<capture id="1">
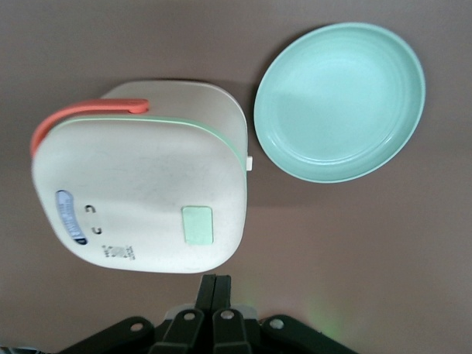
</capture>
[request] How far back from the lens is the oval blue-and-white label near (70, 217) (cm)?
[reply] 26.3 centimeters
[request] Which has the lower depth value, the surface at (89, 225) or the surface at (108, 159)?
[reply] the surface at (108, 159)
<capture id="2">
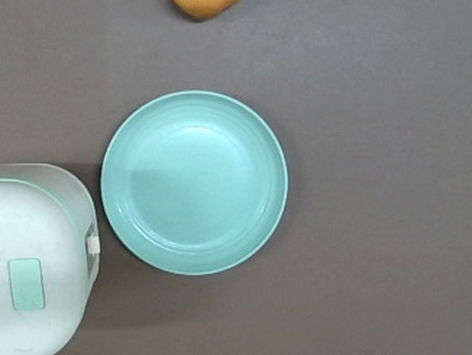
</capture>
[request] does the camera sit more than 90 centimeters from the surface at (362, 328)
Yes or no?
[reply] no
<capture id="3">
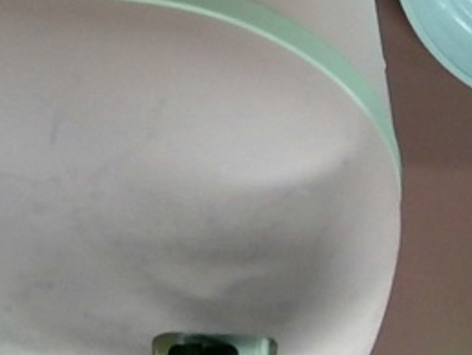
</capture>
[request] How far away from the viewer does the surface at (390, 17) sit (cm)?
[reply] 30.1 centimeters
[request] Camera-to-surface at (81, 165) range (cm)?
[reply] 12.1 centimeters
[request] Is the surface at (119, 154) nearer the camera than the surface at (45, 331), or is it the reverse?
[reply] the surface at (119, 154)
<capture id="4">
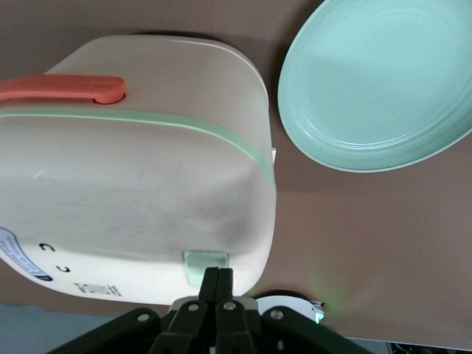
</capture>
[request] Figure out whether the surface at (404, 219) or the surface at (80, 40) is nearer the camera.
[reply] the surface at (80, 40)
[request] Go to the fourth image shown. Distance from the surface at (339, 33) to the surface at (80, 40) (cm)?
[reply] 23.3 centimeters
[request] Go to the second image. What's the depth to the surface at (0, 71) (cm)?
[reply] 58.0 centimeters
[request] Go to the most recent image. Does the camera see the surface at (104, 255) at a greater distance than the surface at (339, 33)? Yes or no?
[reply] no
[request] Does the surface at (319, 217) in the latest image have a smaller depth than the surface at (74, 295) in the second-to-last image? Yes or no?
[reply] no
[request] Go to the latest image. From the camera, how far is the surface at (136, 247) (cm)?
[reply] 15.6 centimeters
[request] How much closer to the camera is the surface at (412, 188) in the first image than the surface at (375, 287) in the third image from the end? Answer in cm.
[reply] 22.2 centimeters
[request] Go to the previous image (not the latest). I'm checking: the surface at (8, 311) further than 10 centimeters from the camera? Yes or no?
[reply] yes
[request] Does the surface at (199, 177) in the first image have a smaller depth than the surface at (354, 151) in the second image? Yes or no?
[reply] yes
